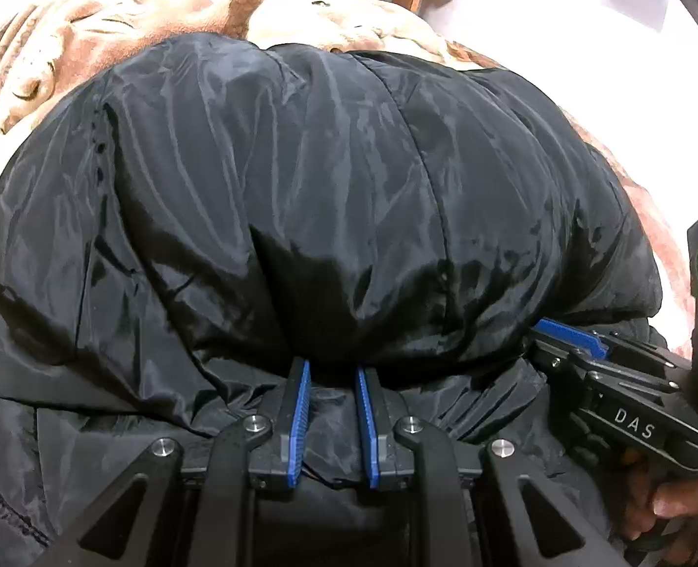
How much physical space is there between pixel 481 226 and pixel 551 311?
0.269 ft

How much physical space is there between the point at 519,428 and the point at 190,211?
0.528 feet

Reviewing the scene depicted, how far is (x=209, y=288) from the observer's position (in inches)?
3.40

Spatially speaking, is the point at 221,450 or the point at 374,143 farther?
the point at 374,143

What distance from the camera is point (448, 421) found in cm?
10.4

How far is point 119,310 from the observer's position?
0.08 meters

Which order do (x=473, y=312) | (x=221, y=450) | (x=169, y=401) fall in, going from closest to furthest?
1. (x=221, y=450)
2. (x=169, y=401)
3. (x=473, y=312)

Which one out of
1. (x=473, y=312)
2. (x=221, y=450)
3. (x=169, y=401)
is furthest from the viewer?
(x=473, y=312)

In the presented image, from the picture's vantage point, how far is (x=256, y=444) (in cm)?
6.5

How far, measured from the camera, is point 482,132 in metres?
0.11

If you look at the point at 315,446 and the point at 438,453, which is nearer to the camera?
the point at 438,453

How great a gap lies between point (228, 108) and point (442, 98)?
88mm

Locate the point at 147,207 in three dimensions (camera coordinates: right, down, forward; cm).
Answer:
(-6.2, -2.4, 7.7)

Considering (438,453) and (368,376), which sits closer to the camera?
(438,453)

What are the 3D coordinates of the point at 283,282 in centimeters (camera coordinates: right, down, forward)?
(-2.0, 0.0, 9.1)

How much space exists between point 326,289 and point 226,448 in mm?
53

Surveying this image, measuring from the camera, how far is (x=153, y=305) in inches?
3.34

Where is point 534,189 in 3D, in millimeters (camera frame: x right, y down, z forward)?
(81, -41, 109)

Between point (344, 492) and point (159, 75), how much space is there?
0.547 ft

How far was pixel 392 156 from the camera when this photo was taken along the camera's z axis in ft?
0.32

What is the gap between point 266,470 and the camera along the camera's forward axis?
0.06 metres

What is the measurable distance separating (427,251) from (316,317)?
0.04 m

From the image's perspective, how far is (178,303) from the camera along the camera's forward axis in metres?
0.09
